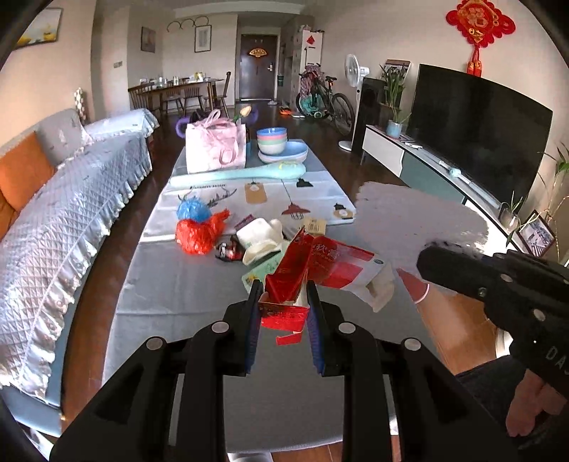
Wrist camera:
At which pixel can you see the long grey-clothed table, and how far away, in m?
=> <171, 284>, 0.37 meters
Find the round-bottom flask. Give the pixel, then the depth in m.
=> No round-bottom flask in this image.
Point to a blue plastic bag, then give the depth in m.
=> <194, 210>, 0.47 meters
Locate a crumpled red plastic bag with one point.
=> <199, 233>
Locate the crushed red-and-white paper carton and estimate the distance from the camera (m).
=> <322, 265>, 0.13 meters
